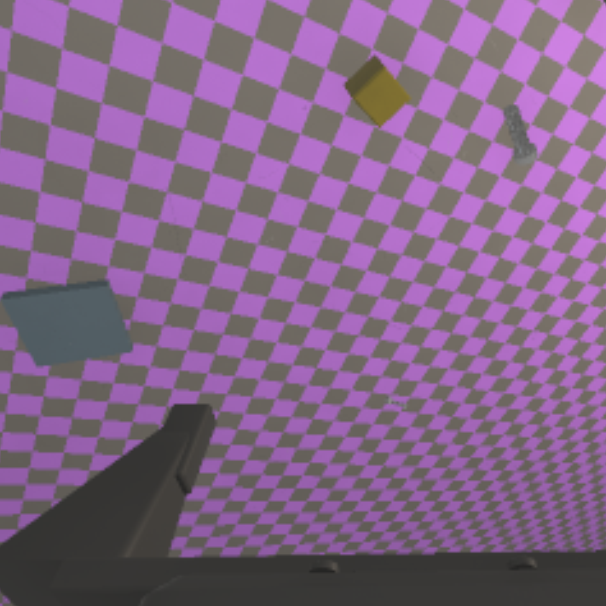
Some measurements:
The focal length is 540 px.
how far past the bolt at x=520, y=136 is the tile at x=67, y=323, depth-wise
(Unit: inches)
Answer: 2.6
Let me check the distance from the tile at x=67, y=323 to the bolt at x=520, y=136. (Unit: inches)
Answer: 14.1
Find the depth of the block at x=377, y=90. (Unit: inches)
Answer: 12.8
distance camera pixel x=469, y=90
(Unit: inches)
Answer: 14.1
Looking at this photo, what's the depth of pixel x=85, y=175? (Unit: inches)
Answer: 14.7
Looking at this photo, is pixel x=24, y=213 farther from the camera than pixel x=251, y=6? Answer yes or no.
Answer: yes
